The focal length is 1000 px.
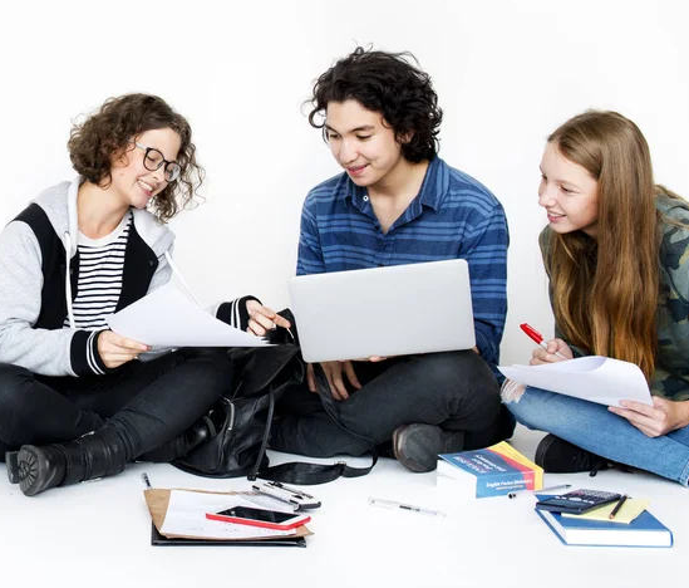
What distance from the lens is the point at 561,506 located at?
209 cm

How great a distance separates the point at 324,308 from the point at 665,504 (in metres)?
0.90

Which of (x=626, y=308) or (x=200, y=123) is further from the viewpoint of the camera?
(x=200, y=123)

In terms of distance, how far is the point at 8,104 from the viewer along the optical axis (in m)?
3.65

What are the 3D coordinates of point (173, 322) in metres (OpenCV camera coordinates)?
(-0.37, 0.06, 2.19)

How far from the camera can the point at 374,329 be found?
233 centimetres

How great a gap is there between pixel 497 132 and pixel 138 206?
1.66 meters

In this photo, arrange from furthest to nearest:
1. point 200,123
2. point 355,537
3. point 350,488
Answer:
point 200,123, point 350,488, point 355,537

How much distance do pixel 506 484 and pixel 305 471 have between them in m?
0.49

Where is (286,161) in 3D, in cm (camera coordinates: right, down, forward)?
(-22, -51, 383)

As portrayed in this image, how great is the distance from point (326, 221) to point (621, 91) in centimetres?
162

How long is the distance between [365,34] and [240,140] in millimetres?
627

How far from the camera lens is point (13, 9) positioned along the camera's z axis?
12.0 ft

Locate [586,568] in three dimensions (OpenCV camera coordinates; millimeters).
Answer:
(450, 509, 1861)

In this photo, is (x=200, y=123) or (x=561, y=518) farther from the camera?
(x=200, y=123)

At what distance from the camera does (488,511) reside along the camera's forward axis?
7.31 feet

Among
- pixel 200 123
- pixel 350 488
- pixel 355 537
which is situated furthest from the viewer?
pixel 200 123

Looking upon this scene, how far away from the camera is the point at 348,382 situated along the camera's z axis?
2.76m

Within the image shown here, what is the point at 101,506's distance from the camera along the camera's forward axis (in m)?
2.19

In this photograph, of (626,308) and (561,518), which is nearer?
(561,518)

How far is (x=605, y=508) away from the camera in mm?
2081

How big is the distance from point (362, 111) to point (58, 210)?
0.84 m

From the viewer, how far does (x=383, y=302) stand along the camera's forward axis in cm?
229
